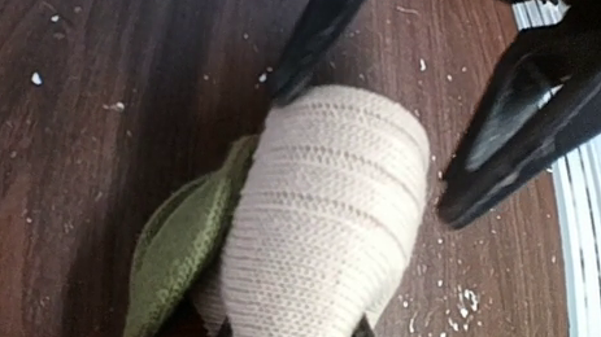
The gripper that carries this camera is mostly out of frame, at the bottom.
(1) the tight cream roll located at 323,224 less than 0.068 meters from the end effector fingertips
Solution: Yep
